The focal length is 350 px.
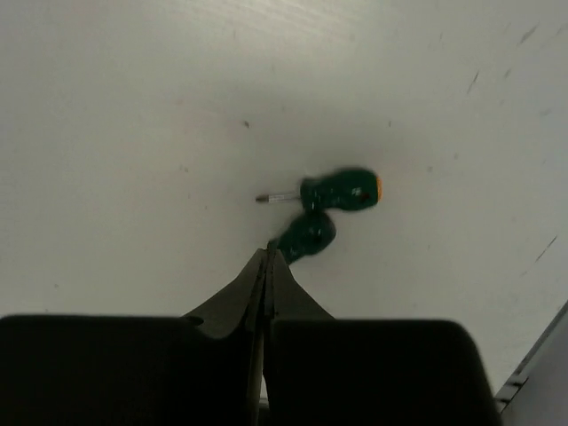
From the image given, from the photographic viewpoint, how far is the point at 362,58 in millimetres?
246

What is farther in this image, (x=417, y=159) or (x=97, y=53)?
(x=417, y=159)

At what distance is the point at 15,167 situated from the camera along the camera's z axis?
277 mm

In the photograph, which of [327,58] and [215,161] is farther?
[215,161]

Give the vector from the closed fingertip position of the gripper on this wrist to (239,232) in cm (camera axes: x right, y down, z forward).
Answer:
(-3.3, -0.5, 15.5)

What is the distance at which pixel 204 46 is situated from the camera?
241 millimetres

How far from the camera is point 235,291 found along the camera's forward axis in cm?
9.7

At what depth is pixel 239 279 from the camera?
10.5 cm

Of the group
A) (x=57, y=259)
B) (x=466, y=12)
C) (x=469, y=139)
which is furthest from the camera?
(x=57, y=259)

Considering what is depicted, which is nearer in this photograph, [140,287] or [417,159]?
[417,159]

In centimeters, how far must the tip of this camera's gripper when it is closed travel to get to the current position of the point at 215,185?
15.1

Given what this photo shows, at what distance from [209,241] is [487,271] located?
261 millimetres

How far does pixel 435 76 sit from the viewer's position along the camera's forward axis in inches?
9.90

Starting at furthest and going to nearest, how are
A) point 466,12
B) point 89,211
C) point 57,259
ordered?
point 57,259
point 89,211
point 466,12

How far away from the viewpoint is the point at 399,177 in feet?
0.933

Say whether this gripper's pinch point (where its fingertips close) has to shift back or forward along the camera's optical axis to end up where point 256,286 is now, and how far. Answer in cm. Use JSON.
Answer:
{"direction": "back", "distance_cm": 4.7}

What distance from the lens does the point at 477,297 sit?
339mm

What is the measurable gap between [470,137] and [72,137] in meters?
0.311

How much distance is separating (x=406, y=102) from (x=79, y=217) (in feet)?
0.930

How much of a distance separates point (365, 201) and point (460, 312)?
0.180m

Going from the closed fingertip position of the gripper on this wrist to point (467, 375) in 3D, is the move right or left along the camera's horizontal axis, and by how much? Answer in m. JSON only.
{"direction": "right", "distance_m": 0.022}

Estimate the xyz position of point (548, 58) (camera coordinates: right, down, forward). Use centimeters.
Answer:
(19.0, -11.5, 24.7)

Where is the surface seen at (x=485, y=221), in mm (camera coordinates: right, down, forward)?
(177, 3, 303)

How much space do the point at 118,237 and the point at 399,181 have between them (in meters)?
0.247

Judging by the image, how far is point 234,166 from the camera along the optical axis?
0.279m

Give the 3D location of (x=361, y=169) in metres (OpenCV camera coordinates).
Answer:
(0.058, -0.037, 0.261)

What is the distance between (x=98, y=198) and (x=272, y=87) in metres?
0.171
